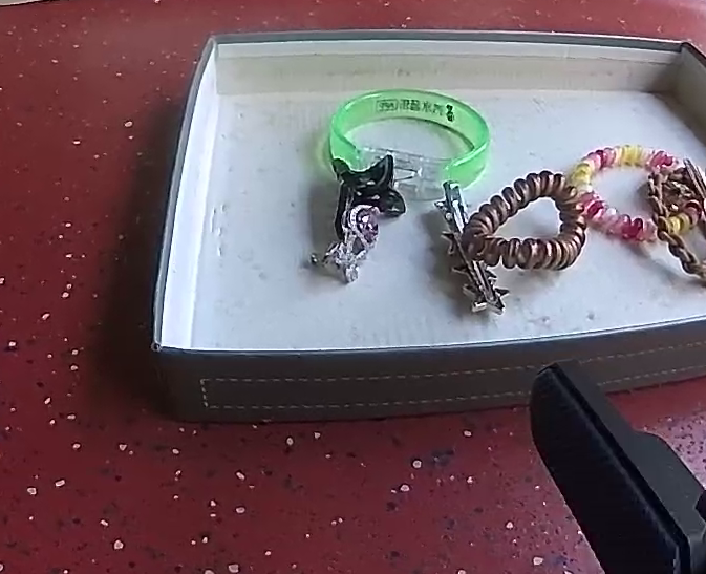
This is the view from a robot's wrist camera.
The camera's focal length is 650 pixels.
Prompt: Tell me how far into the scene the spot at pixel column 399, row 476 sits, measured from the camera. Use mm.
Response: 190 mm

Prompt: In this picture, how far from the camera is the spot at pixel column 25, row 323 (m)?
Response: 0.221 m

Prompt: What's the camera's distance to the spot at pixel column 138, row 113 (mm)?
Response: 326 mm

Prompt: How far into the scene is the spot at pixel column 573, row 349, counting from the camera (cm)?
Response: 18.7 cm

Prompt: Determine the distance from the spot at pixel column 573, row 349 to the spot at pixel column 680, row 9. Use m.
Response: 0.444 m

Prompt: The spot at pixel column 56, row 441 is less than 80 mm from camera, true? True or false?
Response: False

